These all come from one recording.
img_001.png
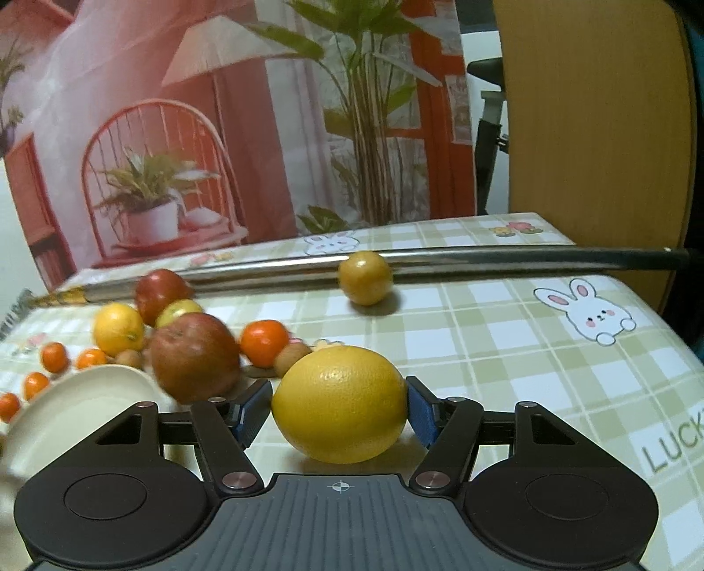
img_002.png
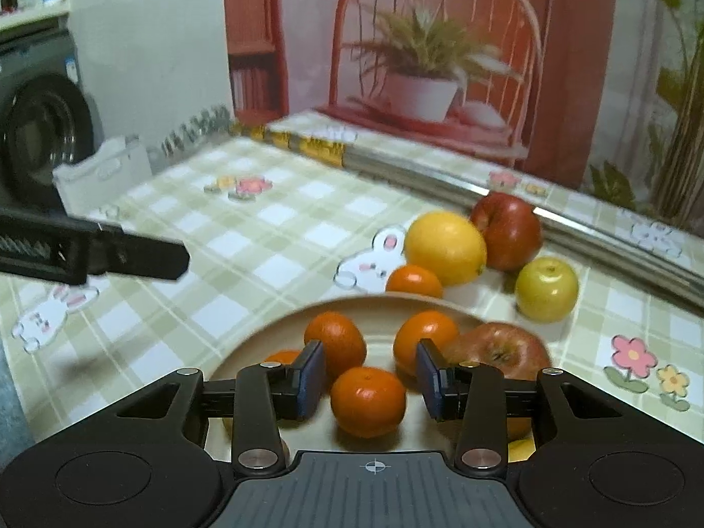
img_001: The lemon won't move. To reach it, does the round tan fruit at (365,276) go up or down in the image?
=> down
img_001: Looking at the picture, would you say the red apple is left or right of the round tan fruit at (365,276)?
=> left
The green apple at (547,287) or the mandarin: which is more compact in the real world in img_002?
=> the mandarin
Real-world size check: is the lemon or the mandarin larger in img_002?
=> the lemon
